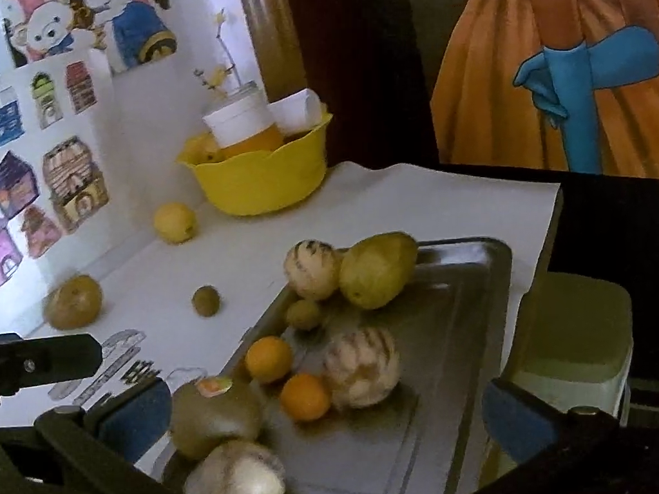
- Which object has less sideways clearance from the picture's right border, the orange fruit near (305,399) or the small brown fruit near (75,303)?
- the orange fruit
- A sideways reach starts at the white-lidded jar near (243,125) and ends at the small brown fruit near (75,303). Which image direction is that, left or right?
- left
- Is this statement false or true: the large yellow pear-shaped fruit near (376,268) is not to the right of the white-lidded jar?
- false
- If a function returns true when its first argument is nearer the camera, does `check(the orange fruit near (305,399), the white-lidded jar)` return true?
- yes
